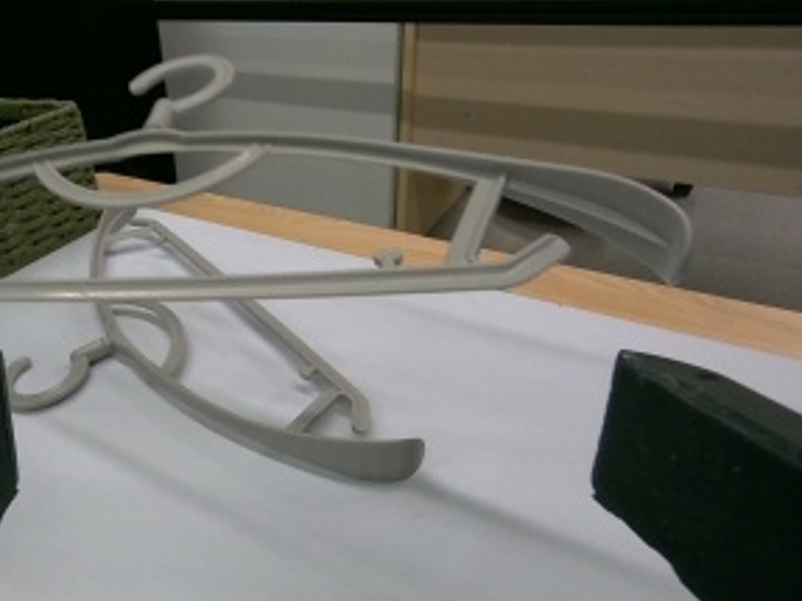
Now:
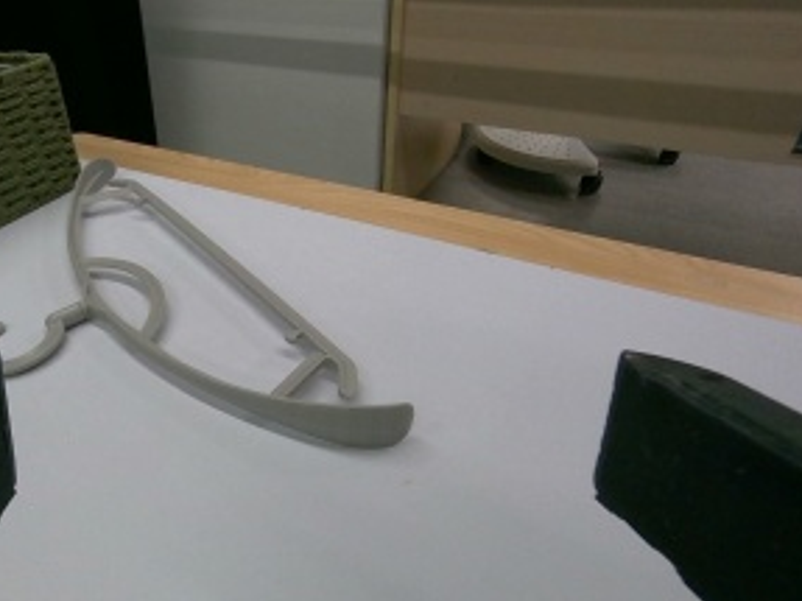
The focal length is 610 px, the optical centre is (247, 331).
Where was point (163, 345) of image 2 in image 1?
[183, 380]
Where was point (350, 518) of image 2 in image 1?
[363, 550]
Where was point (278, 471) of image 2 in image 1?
[293, 503]
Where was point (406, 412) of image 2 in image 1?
[417, 447]
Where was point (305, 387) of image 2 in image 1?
[320, 422]
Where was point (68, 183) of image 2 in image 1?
[91, 222]
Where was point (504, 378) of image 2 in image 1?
[512, 414]
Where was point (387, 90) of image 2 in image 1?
[399, 127]
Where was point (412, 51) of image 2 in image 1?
[423, 89]
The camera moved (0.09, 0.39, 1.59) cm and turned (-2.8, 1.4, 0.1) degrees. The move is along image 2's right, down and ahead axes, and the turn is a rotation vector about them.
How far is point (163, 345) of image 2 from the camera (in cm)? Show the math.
In image 1: (183, 380)
Lens distortion: small
Without the rotation = (183, 380) rotated by (2.8, -1.4, -0.1) degrees = (168, 350)
Parallax in x = 168 - 163 = 5 px, too small to triangulate
Estimated depth ≈ 38.4 cm
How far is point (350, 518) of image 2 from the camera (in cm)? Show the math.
In image 1: (363, 550)
Lens distortion: small
Without the rotation = (363, 550) rotated by (2.8, -1.4, -0.1) degrees = (346, 516)
Parallax in x = 346 - 350 = -4 px, too small to triangulate
Estimated depth ≈ 27.5 cm
